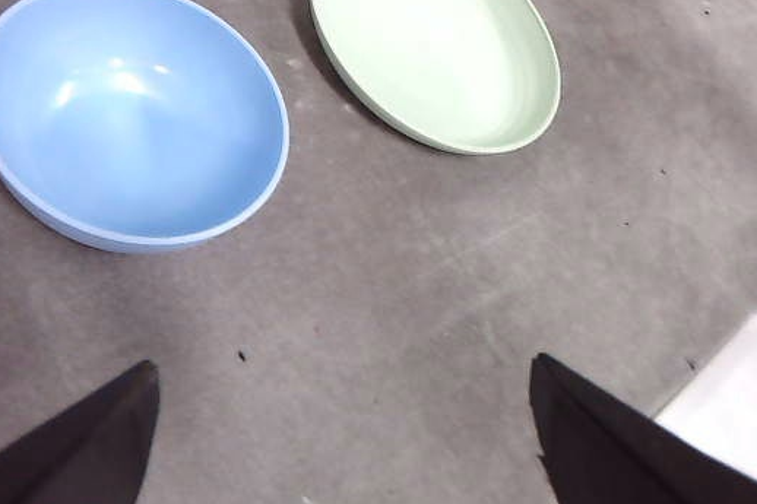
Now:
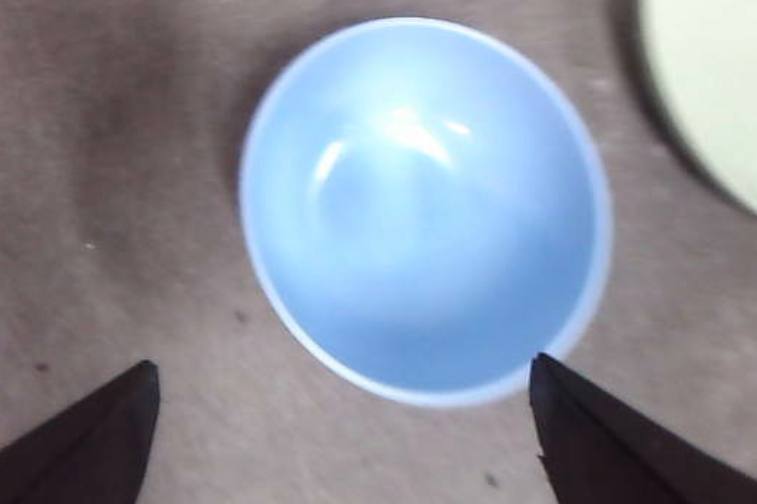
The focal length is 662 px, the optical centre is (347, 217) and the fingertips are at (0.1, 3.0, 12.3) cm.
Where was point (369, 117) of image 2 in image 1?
[90, 68]
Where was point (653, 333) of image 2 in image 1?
[363, 235]
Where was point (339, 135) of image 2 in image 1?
[66, 79]
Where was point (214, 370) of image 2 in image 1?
out of view
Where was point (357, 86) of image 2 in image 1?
[76, 39]
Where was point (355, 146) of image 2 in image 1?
[83, 92]
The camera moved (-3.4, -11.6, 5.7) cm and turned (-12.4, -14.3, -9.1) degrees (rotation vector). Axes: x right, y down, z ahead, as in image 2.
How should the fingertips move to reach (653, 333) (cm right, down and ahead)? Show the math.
Same point in image 1: (363, 235)
Lens distortion: small
With the camera's turn undone = (363, 235) rotated by (12.4, 14.3, 9.1) degrees = (543, 104)
Disparity in y = 104 - 333 = -229 px
Pixels from centre = 104 - 217 = -113 px
Depth = (focal length × move down - pixels from centre × move ahead) / disparity = (662 × (-11.6) - (-113) × 5.7) / (-229) = (-7679.2 - (-644.1)) / (-229) = -7035.1 / (-229) = 30.7 cm
Right of the camera = (x - centre x) × depth / focal length = (653 - 347) × 30.7 / 662 = 14.2 cm
Down from the camera = (y - centre y) × depth / focal length = (333 - 217) × 30.7 / 662 = 5.4 cm
From the fingertips = (right, down, depth) - fingertips = (14.2, 5.4, 30.7) - (0.1, 3.0, 12.3) = (14.1, 2.4, 18.4) cm
Would closing now pinch that exact spot? no
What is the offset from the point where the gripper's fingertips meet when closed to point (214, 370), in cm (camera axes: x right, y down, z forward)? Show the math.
Same point in image 1: out of view, so can't triangulate
Depth ≈ 25.9 cm
Right of the camera = (x - centre x) × depth / focal length = (214 - 347) × 25.9 / 662 = -5.2 cm
Down from the camera = (y - centre y) × depth / focal length = (370 - 217) × 25.9 / 662 = 6.0 cm
From the fingertips = (right, down, depth) - fingertips = (-5.2, 6.0, 25.9) - (0.1, 3.0, 12.3) = (-5.3, 3.0, 13.6) cm
Would closing now pinch that exact spot? no
